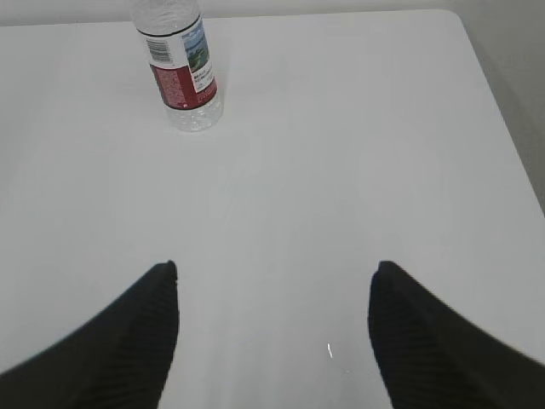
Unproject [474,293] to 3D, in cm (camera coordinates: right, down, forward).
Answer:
(16.3, 8.5, 34.4)

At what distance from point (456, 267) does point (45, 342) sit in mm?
344

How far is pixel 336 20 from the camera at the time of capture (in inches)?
23.86

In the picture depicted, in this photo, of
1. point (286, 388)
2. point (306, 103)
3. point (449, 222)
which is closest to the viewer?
point (286, 388)

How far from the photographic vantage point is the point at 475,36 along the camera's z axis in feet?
2.131

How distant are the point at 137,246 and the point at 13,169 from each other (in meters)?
0.187

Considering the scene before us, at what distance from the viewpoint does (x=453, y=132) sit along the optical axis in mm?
457

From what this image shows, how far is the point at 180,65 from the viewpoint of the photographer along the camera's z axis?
410 mm

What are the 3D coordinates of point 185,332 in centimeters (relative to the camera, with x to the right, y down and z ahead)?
(-7.1, 11.5, 33.5)

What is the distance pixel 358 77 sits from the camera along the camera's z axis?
1.716ft

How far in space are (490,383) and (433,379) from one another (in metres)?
0.016

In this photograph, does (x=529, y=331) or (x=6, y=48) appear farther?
(x=6, y=48)

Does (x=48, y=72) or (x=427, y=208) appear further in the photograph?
(x=48, y=72)

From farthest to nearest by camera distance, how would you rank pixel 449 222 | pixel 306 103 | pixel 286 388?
1. pixel 306 103
2. pixel 449 222
3. pixel 286 388

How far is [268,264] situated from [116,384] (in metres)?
0.295

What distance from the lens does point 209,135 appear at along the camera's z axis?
0.475 meters

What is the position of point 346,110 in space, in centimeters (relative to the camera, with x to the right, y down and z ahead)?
(8.4, -9.2, 48.8)

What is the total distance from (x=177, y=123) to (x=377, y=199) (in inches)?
9.34

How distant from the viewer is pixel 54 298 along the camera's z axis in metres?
0.361

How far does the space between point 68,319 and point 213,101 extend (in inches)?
10.16

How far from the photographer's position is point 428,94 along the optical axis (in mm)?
497

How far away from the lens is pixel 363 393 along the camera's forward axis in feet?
0.992

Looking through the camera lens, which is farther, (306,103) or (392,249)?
(306,103)
